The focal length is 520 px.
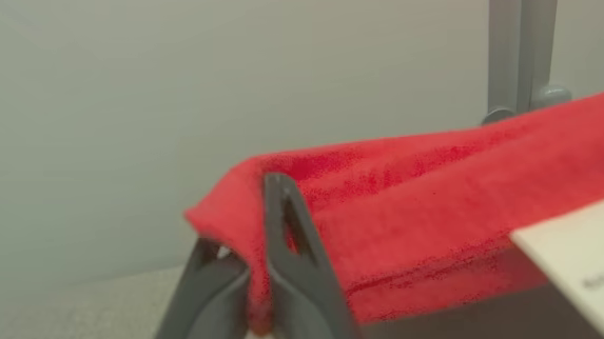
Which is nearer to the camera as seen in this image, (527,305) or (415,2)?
(527,305)

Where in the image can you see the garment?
(519,163)

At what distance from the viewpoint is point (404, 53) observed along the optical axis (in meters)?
0.489

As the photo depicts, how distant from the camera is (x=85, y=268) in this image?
589 millimetres

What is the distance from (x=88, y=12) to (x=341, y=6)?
0.221 metres

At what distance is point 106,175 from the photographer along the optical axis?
52.1cm

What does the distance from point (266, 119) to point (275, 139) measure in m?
0.026

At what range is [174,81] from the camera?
0.473m

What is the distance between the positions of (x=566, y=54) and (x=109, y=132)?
1.499ft

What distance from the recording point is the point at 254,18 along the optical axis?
0.449 meters

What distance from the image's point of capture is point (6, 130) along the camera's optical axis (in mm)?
477

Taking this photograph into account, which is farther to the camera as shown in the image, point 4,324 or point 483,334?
point 4,324

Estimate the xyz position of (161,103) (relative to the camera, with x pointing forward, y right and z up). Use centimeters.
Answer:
(48.4, -13.3, 6.5)

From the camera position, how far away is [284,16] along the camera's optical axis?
0.452 metres

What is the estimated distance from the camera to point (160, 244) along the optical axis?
582 millimetres

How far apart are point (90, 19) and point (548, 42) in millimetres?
428

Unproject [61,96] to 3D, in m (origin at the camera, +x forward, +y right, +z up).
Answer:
(0.466, -0.226, 0.071)

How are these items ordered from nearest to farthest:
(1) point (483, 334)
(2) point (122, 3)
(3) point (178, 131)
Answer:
1. (1) point (483, 334)
2. (2) point (122, 3)
3. (3) point (178, 131)
